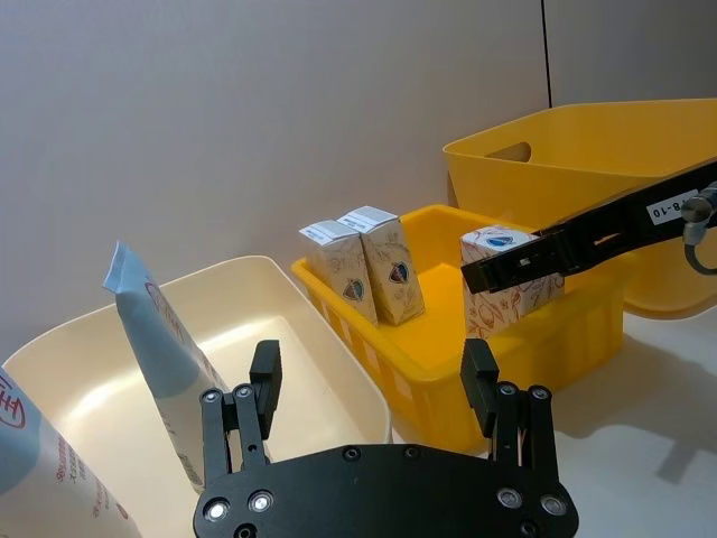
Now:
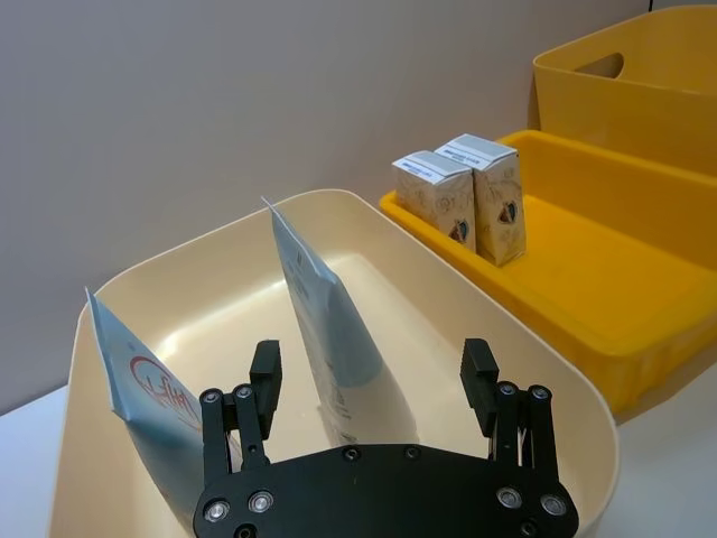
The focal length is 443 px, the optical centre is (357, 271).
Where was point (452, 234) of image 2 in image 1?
[346, 292]
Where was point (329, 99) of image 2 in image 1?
[252, 178]
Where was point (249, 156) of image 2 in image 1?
[178, 226]
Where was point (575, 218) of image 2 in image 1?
hidden
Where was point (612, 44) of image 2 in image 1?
[517, 134]
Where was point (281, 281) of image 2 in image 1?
[208, 341]
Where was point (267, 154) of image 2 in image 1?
[195, 224]
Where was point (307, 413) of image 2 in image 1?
hidden
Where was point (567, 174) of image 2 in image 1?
hidden
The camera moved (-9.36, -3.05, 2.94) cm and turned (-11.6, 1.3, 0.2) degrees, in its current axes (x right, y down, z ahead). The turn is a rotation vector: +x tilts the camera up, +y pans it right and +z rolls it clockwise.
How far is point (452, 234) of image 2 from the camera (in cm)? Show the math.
In image 1: (346, 292)
Lens distortion: small
Without the rotation = (346, 292) rotated by (11.6, -1.3, -0.2) degrees = (336, 202)
Disparity in x = 336 - 452 = -116 px
Pixels from centre = 336 - 357 = -21 px
Depth = (focal length · move right - pixels from centre · move ahead) / disparity = (443 · (-9.36) - (-21) · 2.94) / (-116) = (-4146.48 - (-61.74)) / (-116) = -4084.74 / (-116) = 35.2 cm
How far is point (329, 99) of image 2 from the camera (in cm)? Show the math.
In image 1: (252, 178)
Lens distortion: small
Without the rotation = (252, 178) rotated by (11.6, -1.3, -0.2) degrees = (233, 78)
Disparity in x = 233 - 329 = -96 px
Pixels from centre = 233 - 357 = -124 px
Depth = (focal length · move right - pixels from centre · move ahead) / disparity = (443 · (-9.36) - (-124) · 2.94) / (-96) = (-4146.48 - (-364.56)) / (-96) = -3781.92 / (-96) = 39.4 cm
